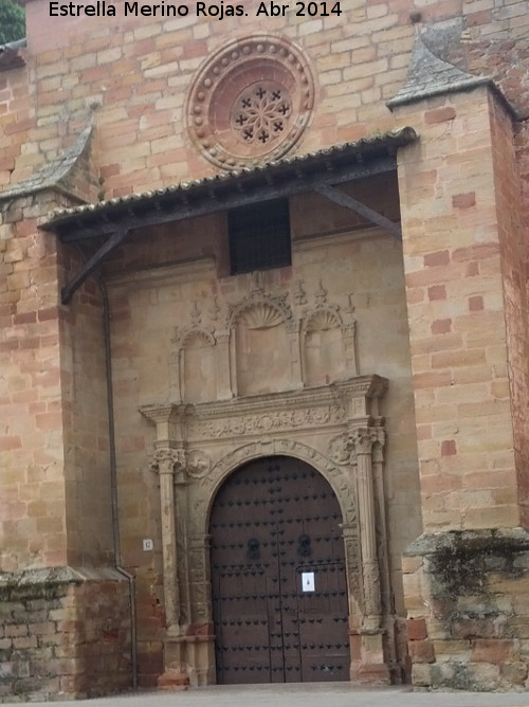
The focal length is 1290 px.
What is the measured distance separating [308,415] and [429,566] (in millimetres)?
2601

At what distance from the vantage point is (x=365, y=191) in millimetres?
12742

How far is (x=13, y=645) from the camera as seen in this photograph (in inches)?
493

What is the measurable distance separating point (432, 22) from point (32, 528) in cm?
636

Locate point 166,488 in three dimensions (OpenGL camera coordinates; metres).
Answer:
(-1.00, -1.38, -13.20)

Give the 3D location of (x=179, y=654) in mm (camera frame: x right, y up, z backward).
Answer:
(-852, -3010, -12875)

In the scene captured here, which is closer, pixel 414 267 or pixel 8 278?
pixel 414 267

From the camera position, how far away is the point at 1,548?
42.7 feet

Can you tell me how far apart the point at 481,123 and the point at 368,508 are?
372cm

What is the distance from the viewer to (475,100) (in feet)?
37.2

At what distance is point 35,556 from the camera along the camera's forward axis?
505 inches

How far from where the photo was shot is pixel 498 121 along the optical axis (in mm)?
11594

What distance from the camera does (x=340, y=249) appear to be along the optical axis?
42.4 feet

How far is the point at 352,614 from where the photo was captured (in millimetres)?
12211

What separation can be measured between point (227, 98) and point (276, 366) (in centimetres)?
293

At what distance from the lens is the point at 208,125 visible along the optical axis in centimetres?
1355

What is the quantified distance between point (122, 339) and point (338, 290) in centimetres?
253

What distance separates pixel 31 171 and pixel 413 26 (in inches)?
175

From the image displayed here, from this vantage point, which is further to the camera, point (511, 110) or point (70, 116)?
point (70, 116)

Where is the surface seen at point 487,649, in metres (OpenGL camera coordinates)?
(1.79, -2.37, -10.32)
